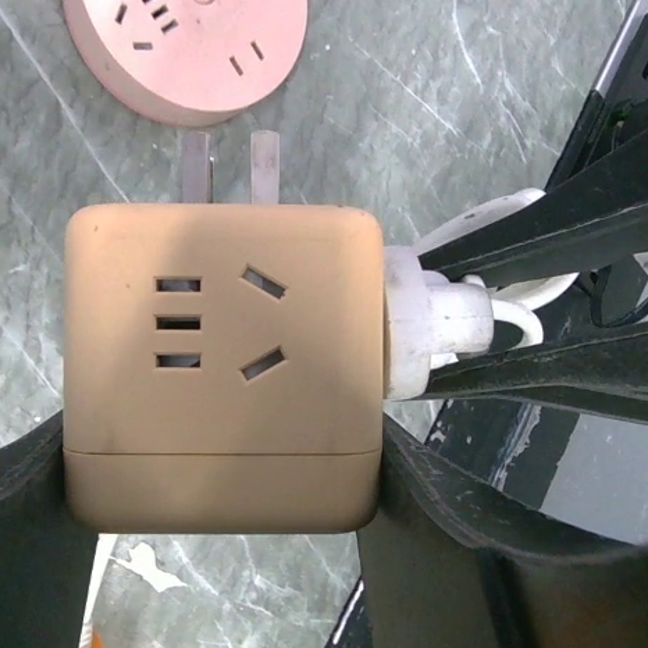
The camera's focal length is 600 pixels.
If the tan cube socket and the plug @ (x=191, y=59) were slid sideways until both sat on one line of sight from the camera, which would block the view of the other, the tan cube socket or the plug? the tan cube socket
Of the plug and the tan cube socket, is the tan cube socket the one that isn't nearer the camera? no
Suppose the left side of the image were blacked out. Would the tan cube socket be hidden? yes
